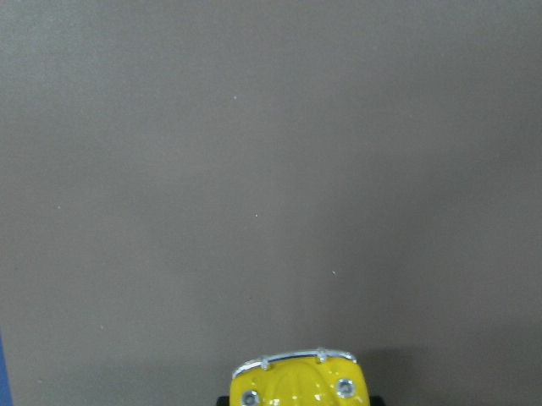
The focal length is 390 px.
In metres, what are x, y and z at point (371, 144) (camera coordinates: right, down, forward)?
(0.050, -0.030, 0.194)

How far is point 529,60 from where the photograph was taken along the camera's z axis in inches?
7.39

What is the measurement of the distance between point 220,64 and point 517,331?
20.4 cm

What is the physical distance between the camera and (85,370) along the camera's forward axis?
0.212 meters

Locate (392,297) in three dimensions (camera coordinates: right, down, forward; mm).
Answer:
(63, 48, 203)

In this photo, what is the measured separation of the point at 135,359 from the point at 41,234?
82mm

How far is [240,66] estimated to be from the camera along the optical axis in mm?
192

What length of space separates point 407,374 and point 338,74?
159mm

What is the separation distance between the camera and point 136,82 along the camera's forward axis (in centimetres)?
19.4

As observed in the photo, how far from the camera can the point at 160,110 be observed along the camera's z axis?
0.196 metres

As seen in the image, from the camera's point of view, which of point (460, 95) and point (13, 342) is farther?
point (13, 342)

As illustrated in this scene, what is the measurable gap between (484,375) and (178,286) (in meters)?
0.168

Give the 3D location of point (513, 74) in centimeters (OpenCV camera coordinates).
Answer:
(11.7, -6.3, 18.9)

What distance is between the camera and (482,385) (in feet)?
0.680

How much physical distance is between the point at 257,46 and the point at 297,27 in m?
0.022

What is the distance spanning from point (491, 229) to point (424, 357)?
75 mm

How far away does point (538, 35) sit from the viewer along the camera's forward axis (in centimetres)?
18.6

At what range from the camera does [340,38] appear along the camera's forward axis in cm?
18.9

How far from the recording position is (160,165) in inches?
7.82
